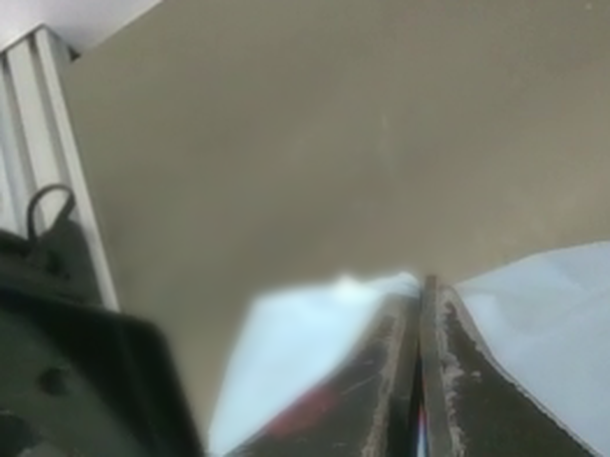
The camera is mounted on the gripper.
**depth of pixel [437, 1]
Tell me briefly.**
619 millimetres or so.

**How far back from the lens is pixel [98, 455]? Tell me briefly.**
Approximately 263 millimetres.

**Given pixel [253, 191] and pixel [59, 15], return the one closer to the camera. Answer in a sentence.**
Pixel [253, 191] is in front.

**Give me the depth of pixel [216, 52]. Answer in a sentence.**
I'd estimate 704 millimetres.

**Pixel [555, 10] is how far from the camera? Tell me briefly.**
Close to 568 millimetres.

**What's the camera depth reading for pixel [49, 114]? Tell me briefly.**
Roughly 762 millimetres.

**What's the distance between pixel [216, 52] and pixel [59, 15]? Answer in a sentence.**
It's about 175 millimetres.

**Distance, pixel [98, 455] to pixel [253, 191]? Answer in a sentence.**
The distance is about 380 millimetres.

